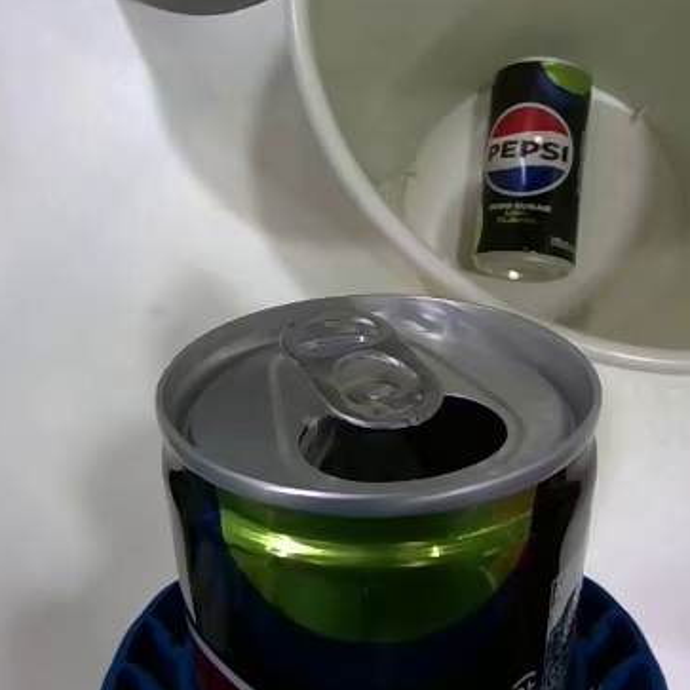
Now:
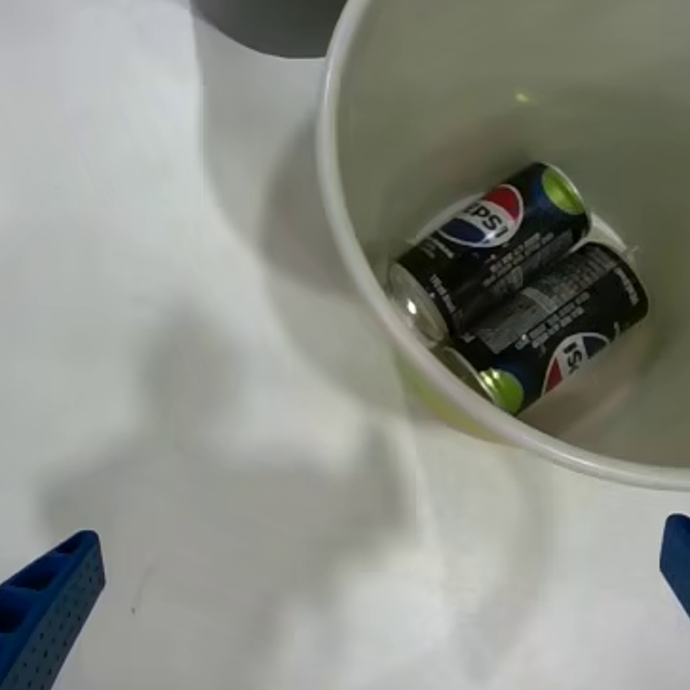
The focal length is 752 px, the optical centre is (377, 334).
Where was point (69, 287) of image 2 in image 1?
[81, 318]
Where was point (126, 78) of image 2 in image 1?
[68, 84]
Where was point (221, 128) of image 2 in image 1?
[182, 107]
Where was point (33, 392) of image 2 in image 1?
[80, 433]
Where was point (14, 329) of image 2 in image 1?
[40, 376]
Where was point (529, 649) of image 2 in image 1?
[648, 544]
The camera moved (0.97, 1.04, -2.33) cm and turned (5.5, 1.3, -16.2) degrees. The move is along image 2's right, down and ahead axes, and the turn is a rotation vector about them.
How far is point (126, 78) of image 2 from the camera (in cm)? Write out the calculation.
In image 1: (68, 84)
Lens distortion: small
With the camera's turn undone = (68, 84) rotated by (-5.5, -1.3, 16.2) degrees = (129, 83)
Disparity in y = 83 - 78 = 5 px, too small to triangulate
Estimated depth ≈ 46.8 cm
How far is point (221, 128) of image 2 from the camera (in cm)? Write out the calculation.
In image 1: (182, 107)
Lens distortion: small
With the camera's turn undone = (182, 107) rotated by (-5.5, -1.3, 16.2) degrees = (229, 136)
Disparity in x = 229 - 221 = 8 px, too small to triangulate
Estimated depth ≈ 46.3 cm
